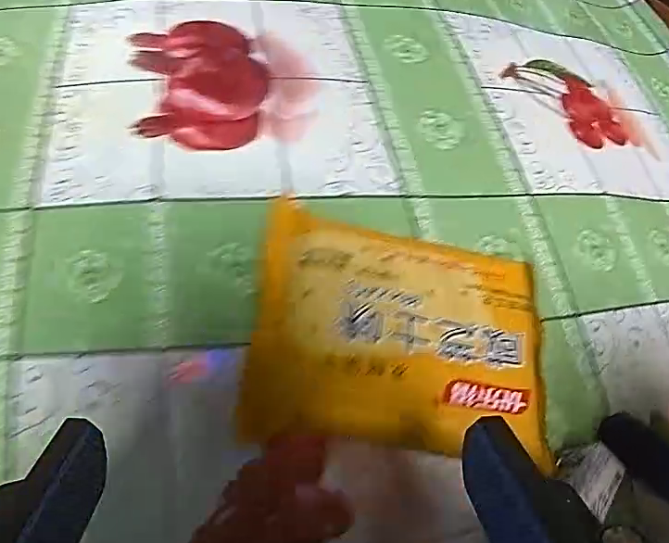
what is the distance from camera to the surface at 278,88 minus the distance to the surface at 339,312
7.5cm

Report the depth value at the surface at 422,223.
21.9cm

Find the depth of the surface at 43,311.
16.5cm

Which is further off, the surface at 445,194 or the surface at 487,258?
the surface at 445,194

what is distance of the surface at 181,473 to the camera
15.0cm

